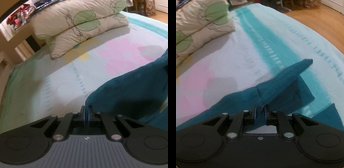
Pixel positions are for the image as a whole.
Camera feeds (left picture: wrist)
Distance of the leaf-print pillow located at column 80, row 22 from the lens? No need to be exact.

~51 cm

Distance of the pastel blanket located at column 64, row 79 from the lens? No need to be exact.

~46 cm

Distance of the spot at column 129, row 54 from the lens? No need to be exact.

~40 cm

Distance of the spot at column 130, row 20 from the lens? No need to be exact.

~61 cm

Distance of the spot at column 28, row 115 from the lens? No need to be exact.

~41 cm

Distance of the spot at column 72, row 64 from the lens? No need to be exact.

~51 cm

